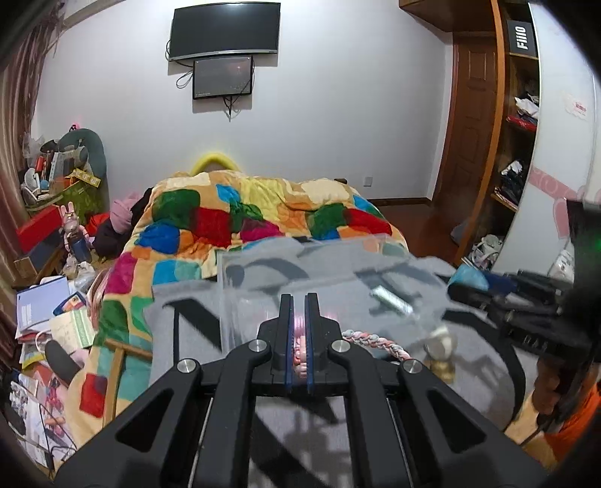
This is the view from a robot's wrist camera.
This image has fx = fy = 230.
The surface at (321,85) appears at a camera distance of 142.7 centimeters.
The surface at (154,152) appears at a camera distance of 132.0 centimeters.
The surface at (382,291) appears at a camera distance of 32.4 centimeters.
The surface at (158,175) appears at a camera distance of 141.8 centimeters.
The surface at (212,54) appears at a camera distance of 102.5 centimeters.
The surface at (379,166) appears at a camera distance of 197.6 centimeters.
